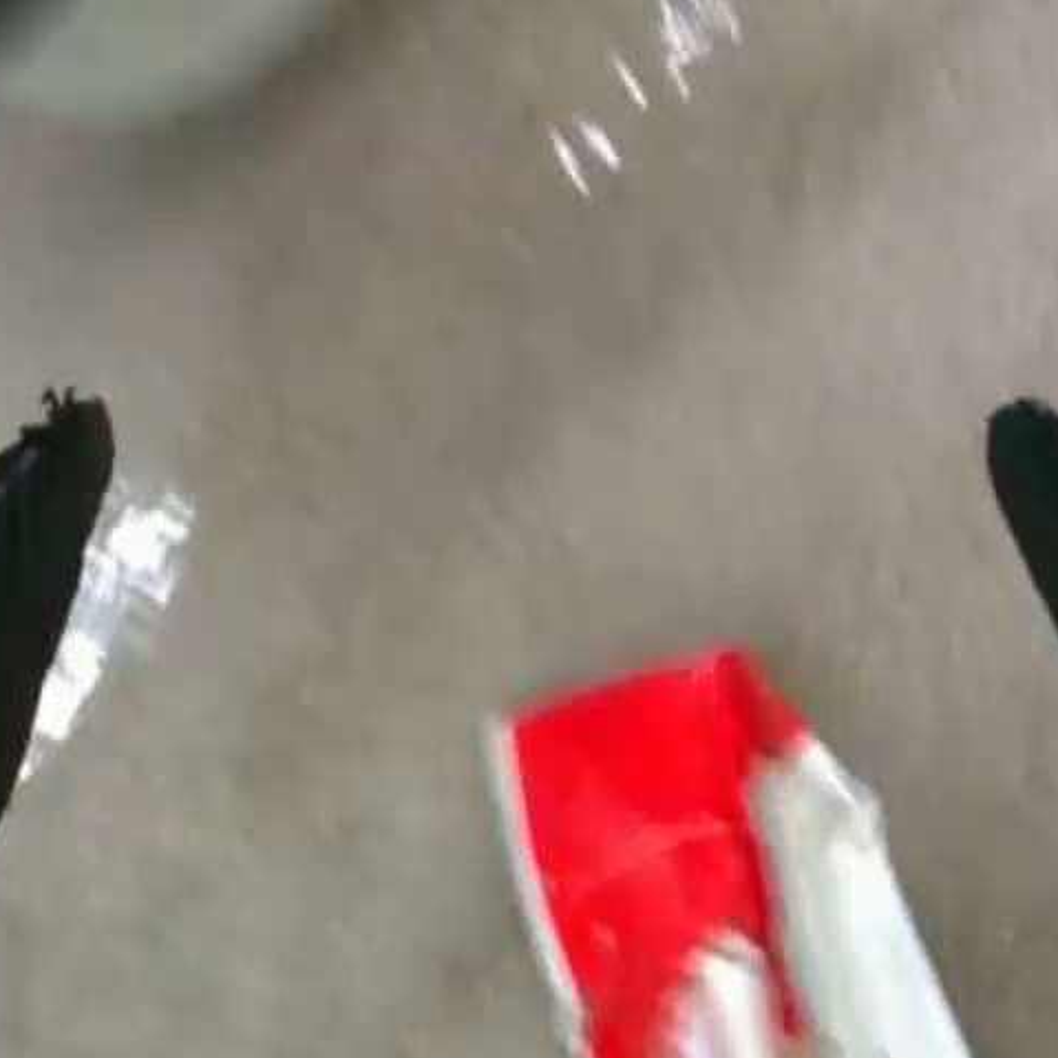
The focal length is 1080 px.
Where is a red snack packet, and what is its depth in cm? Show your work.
Location: (707, 891)
Edge pixels: (549, 995), (895, 873)
Span in the image = √((895 − 549)² + (995 − 873)²) = 367 px
Actual span ≈ 8.6 cm
Depth = focal length × actual span ÷ span in the image = 1080 × 8.6 ÷ 367 = 25.3 cm
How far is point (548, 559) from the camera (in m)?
0.31
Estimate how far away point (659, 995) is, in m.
0.25
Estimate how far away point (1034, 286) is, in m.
0.30
